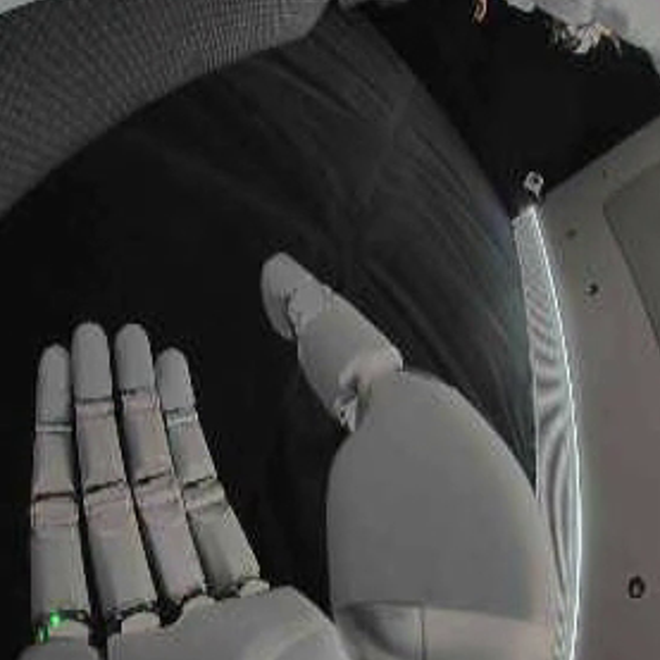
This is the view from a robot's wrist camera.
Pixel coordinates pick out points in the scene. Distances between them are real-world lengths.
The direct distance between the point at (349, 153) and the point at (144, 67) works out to 1079 millimetres.
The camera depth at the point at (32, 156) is 169 millimetres.
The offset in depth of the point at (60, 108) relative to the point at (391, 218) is -1088 millimetres.
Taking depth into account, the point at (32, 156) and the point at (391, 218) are 1209 millimetres apart.
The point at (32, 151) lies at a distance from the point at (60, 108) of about 34 millimetres.
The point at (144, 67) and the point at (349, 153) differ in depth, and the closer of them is the point at (144, 67).
